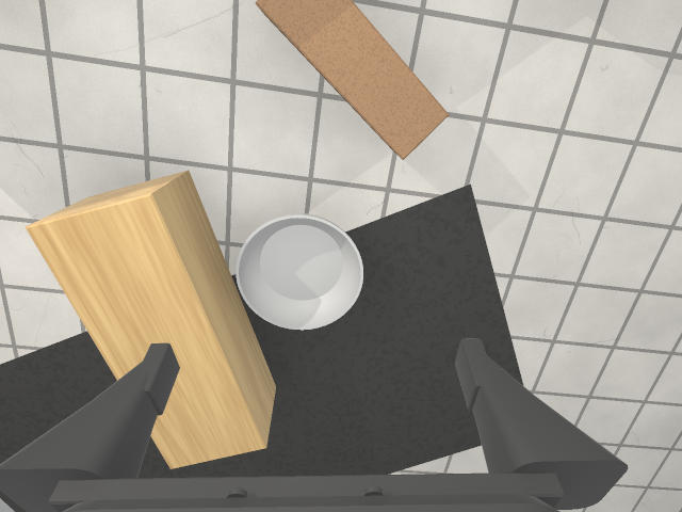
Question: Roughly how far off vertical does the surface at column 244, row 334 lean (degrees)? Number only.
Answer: 0

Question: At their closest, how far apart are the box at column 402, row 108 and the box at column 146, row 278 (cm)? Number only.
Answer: 8.5

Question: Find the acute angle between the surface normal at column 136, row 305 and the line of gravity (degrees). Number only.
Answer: 0

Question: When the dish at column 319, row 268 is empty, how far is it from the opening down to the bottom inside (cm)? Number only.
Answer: 1.6

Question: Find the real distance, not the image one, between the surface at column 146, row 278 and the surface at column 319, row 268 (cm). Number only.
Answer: 9.5

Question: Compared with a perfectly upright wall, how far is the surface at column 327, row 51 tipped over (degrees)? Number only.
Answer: 90

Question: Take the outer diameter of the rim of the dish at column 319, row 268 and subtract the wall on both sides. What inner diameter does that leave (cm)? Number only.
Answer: 6.8

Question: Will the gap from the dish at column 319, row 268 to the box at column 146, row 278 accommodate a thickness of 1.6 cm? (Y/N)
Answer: N

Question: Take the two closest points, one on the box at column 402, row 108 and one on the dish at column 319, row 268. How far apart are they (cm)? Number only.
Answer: 4.8

